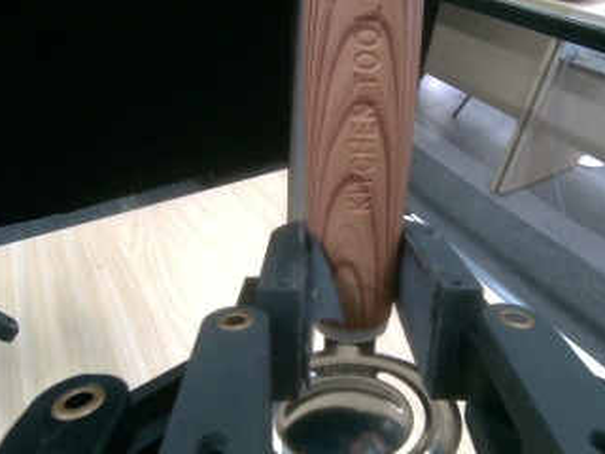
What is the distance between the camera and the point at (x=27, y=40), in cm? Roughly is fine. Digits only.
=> 52
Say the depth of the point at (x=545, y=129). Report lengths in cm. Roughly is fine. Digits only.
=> 146
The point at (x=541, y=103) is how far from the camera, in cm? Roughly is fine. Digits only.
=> 142
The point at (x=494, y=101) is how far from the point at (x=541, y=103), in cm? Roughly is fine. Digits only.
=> 19
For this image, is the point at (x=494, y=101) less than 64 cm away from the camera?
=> no
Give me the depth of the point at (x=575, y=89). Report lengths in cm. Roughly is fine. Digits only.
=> 132
